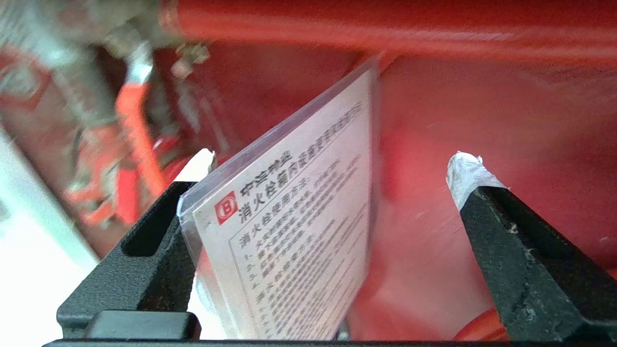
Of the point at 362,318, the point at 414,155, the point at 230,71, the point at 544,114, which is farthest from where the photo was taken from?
the point at 362,318

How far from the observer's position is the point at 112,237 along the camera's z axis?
0.352 meters

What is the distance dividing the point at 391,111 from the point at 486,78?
0.203 ft

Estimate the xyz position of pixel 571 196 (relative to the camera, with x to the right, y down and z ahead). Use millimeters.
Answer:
(158, 14, 188)

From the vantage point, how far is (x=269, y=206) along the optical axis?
0.113 m

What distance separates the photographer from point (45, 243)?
0.302 metres

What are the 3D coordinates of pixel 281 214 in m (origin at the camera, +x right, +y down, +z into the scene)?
(-0.011, 0.015, 0.120)

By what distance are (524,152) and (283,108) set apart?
0.600ft

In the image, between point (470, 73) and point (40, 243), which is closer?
point (470, 73)

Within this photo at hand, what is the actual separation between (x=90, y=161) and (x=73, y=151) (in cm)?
2.7

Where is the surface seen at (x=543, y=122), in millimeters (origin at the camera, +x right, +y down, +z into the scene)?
(132, -30, 175)

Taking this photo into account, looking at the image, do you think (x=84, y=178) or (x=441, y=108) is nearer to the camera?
(x=441, y=108)

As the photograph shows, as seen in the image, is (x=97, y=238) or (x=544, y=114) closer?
(x=544, y=114)

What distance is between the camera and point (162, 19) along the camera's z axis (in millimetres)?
170

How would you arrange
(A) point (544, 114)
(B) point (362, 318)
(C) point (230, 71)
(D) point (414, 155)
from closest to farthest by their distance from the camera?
(A) point (544, 114)
(D) point (414, 155)
(C) point (230, 71)
(B) point (362, 318)

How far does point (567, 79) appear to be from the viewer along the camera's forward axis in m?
0.159

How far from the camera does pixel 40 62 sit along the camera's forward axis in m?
0.241

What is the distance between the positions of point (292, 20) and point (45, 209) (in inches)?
11.68

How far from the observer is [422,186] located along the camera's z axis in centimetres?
24.1

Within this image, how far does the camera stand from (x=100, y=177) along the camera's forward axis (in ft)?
0.924

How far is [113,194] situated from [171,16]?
19.0cm

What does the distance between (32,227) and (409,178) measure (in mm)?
344

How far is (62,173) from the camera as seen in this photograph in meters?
0.291
